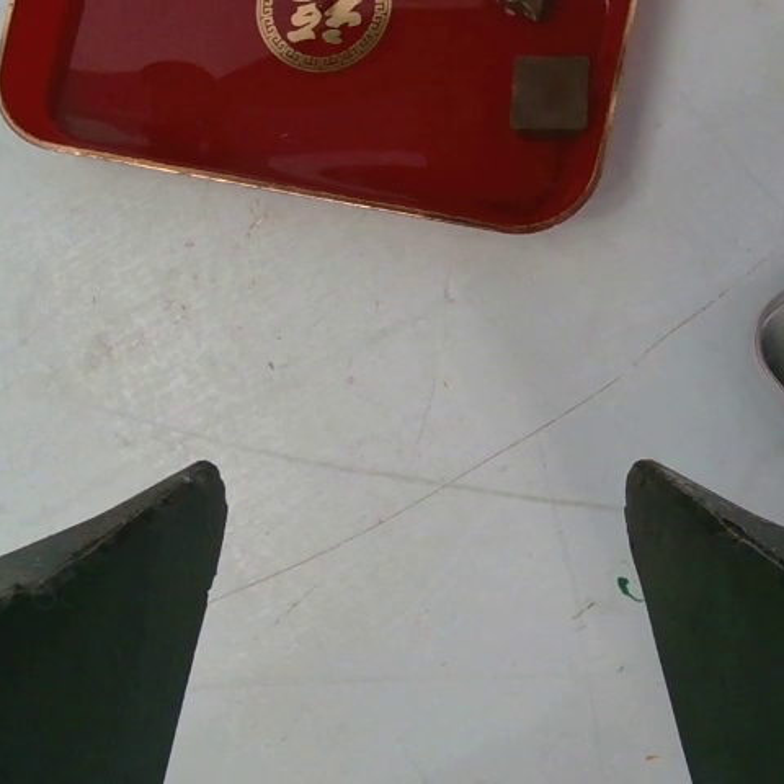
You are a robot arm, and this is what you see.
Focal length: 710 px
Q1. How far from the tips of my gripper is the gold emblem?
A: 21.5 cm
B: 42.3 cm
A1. A

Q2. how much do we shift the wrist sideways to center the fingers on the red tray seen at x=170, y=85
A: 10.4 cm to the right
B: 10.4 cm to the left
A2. B

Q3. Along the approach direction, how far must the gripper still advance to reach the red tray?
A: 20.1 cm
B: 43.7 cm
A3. A

